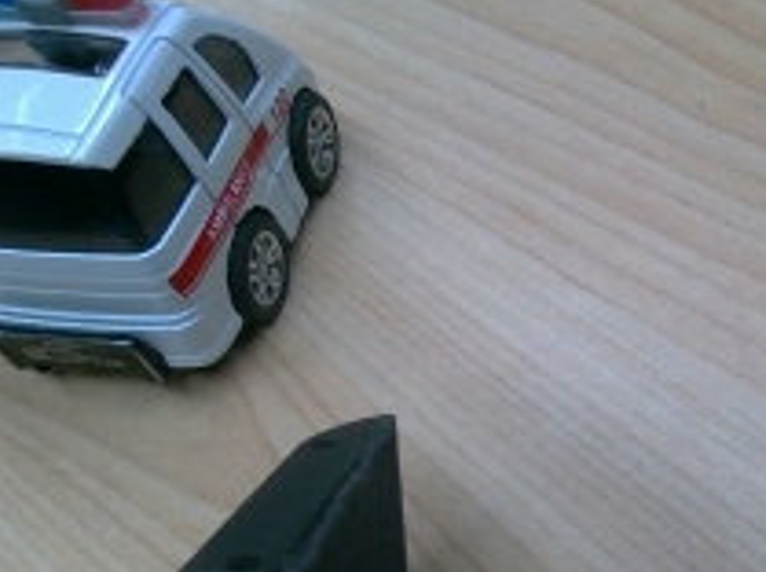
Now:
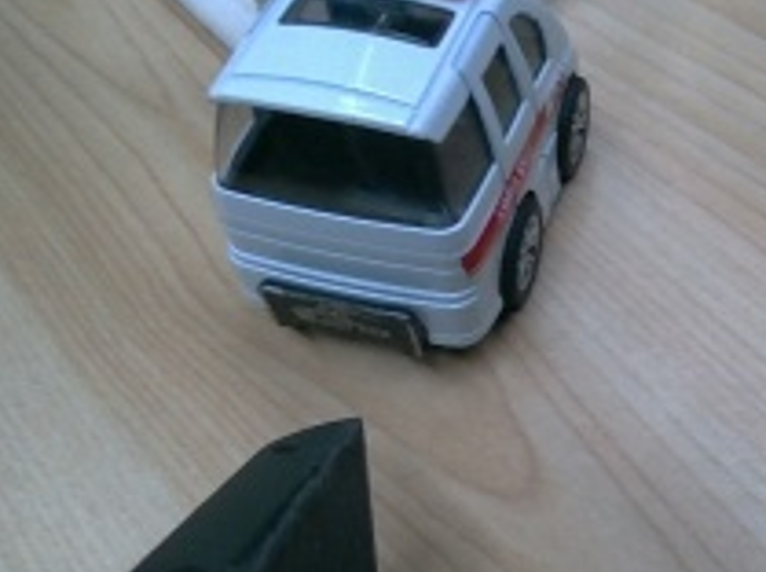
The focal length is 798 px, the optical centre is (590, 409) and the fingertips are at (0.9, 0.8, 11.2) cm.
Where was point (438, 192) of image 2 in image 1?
[129, 217]
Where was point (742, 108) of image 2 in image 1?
[495, 107]
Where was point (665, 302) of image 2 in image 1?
[415, 303]
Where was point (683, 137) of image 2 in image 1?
[436, 142]
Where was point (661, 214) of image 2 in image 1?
[414, 219]
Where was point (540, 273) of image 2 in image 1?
[291, 287]
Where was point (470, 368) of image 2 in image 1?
[221, 388]
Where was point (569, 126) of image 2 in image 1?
[306, 141]
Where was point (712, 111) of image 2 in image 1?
[466, 114]
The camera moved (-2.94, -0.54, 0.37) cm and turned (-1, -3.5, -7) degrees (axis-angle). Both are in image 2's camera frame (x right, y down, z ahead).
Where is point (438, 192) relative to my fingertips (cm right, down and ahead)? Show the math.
Match in image 1: (129, 217)
Lens distortion: small
With the camera's turn undone = (129, 217) rotated by (1, 3.5, 7) degrees = (216, 158)
Disparity in x = 216 - 438 = -222 px
Pixels from centre = 216 - 590 = -374 px
Depth = (focal length * move right - pixels from centre * move ahead) / disparity = (798 * (-2.94) - (-374) * 0.37) / (-222) = (-2346.12 - (-138.38)) / (-222) = -2207.74 / (-222) = 9.9 cm
Right of the camera = (x - centre x) * depth / focal length = (438 - 590) * 9.9 / 798 = -1.9 cm
Down from the camera = (y - centre y) * depth / focal length = (192 - 409) * 9.9 / 798 = -2.7 cm
From the fingertips = (right, down, depth) - fingertips = (-1.9, -2.7, 9.9) - (0.9, 0.8, 11.2) = (-2.8, -3.5, -1.3) cm
Between the fingers? no
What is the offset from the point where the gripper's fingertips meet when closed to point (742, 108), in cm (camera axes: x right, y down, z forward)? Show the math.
Match in image 1: (495, 107)
Lens distortion: small
With the camera's turn undone = (495, 107) rotated by (1, 3.5, 7) degrees = (582, 86)
Disparity in x = 582 - 742 = -160 px
Pixels from centre = 582 - 590 = -8 px
Depth = (focal length * move right - pixels from centre * move ahead) / disparity = (798 * (-2.94) - (-8) * 0.37) / (-160) = (-2346.12 - (-2.96)) / (-160) = -2343.16 / (-160) = 14.6 cm
Right of the camera = (x - centre x) * depth / focal length = (742 - 590) * 14.6 / 798 = 2.8 cm
Down from the camera = (y - centre y) * depth / focal length = (108 - 409) * 14.6 / 798 = -5.5 cm
From the fingertips = (right, down, depth) - fingertips = (2.8, -5.5, 14.6) - (0.9, 0.8, 11.2) = (1.9, -6.3, 3.4) cm
Between the fingers? no
